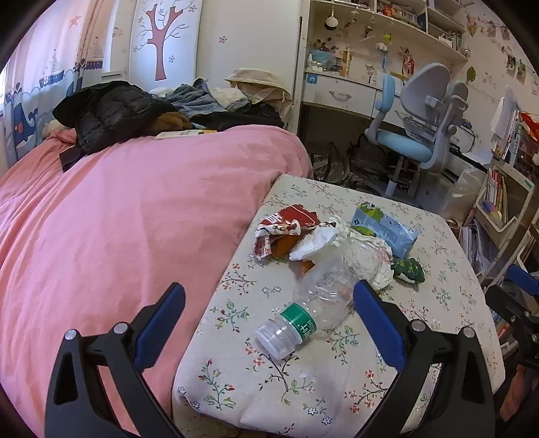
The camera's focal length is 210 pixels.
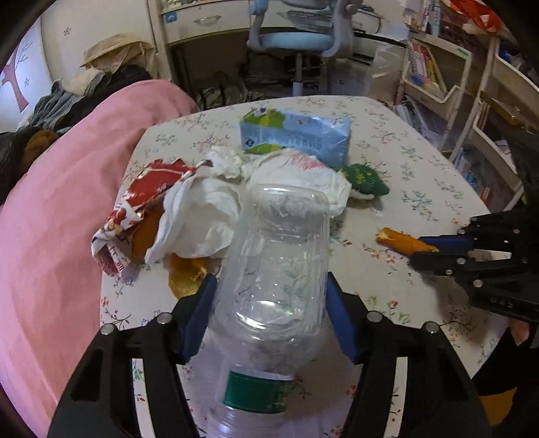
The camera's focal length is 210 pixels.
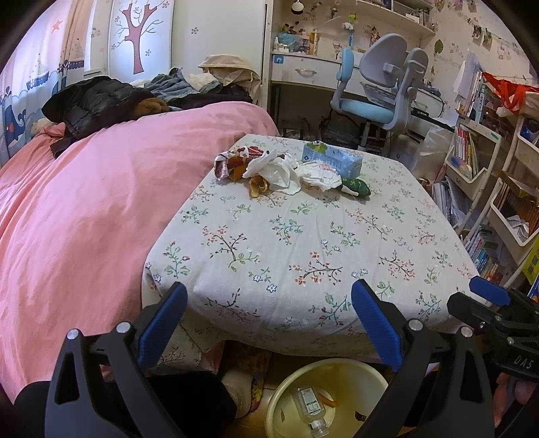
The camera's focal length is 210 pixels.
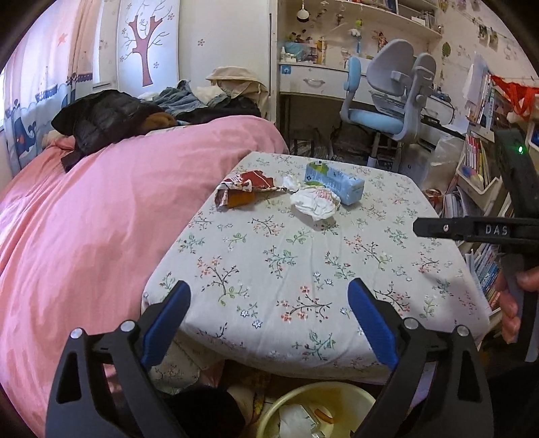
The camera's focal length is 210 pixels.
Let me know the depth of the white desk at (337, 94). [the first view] I'd estimate 953 mm.
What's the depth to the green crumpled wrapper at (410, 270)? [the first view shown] Maybe 259 mm.
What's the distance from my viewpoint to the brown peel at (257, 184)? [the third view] It's 322 mm away.
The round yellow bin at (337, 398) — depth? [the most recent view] The depth is 311 mm.
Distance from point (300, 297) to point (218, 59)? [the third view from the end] Best guess: 1650 mm.
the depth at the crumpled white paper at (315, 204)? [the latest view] Its depth is about 325 mm.
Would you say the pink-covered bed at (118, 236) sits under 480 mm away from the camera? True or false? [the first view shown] true
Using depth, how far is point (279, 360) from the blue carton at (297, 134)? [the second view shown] It comes to 204 mm.
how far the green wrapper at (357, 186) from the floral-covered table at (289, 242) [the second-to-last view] Straight line: 175 mm.
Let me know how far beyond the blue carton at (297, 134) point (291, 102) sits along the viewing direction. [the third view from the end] That's about 129 mm.
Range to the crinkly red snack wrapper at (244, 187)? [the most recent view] Looks like 335 mm.
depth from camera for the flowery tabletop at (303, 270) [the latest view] Roughly 257 mm.
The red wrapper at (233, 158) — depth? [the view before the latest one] I'd estimate 335 mm.
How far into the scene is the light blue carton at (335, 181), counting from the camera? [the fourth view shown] Depth: 379 mm.
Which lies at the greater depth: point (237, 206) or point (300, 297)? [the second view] Probably point (237, 206).
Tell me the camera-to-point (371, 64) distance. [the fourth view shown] 619 mm, roughly.
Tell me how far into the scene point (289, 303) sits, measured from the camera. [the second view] About 91 mm from the camera.
